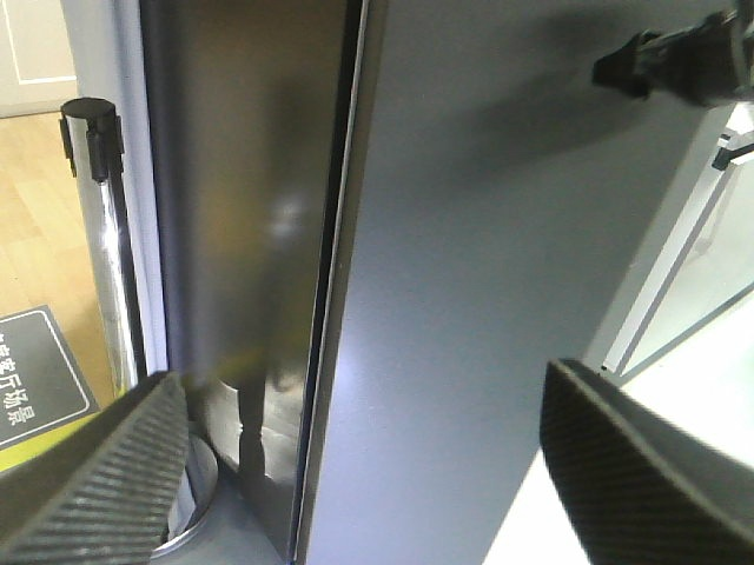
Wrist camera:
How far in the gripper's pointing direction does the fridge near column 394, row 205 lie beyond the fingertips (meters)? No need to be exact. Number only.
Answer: 0.36
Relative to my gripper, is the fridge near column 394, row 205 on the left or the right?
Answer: right
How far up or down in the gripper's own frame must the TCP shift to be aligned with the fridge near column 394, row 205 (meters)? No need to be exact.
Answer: down by 0.07
